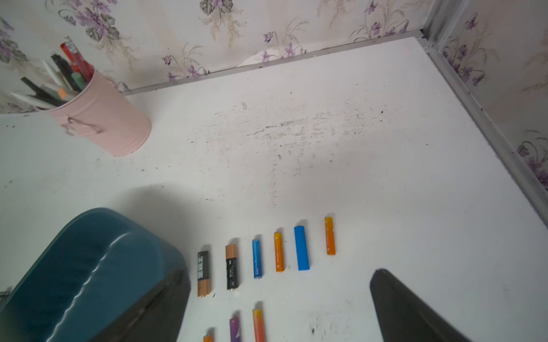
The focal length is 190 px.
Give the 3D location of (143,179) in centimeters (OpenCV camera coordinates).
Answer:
(-22.4, 1.5, 33.0)

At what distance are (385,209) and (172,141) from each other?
36.8 centimetres

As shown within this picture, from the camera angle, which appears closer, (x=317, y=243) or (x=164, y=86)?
(x=317, y=243)

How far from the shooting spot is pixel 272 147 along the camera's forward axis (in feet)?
1.065

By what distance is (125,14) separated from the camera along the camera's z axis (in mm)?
361

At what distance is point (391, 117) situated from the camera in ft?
1.054

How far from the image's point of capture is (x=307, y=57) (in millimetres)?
425

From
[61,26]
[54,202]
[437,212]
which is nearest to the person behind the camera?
[437,212]

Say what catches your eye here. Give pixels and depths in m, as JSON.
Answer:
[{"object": "box wall", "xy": [74, 266], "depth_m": 0.260}, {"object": "pink pen cup", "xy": [100, 121], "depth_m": 0.300}]

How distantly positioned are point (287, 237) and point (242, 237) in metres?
0.062

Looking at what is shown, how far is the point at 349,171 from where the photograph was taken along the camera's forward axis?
0.288 meters

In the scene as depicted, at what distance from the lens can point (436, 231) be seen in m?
0.240

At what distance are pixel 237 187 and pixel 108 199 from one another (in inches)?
8.86

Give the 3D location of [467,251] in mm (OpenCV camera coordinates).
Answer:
(229, 90, 227)

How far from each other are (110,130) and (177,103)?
13.4 centimetres

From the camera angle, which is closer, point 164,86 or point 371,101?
point 371,101

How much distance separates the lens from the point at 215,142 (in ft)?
1.135

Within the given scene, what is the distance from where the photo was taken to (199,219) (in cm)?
28.5
